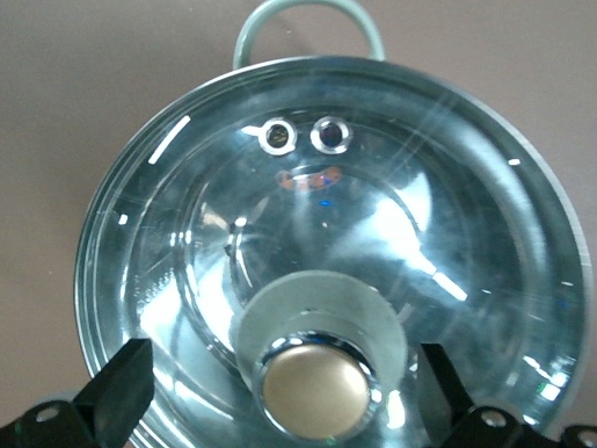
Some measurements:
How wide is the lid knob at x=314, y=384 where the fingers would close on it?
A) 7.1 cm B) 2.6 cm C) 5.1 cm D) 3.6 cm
D
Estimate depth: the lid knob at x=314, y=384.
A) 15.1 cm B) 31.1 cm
A
